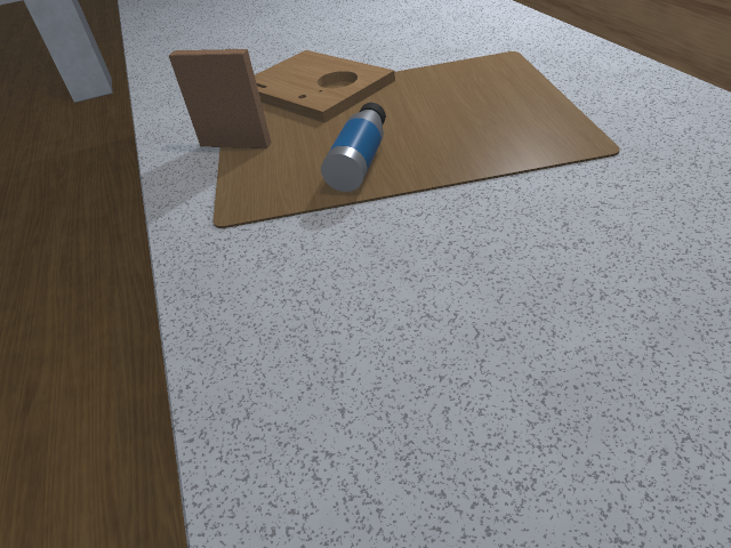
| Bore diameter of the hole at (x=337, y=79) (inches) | 2.1 |
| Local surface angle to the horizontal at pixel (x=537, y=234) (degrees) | 0 |
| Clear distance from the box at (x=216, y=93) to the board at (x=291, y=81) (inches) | 2.7 |
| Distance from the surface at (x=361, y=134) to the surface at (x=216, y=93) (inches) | 6.9 |
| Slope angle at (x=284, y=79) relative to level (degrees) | 0 |
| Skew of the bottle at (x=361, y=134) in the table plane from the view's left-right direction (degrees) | 75 |
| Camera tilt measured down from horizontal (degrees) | 42 |
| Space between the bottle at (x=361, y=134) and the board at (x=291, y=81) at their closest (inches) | 2.2 |
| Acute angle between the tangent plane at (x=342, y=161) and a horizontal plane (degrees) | 89 |
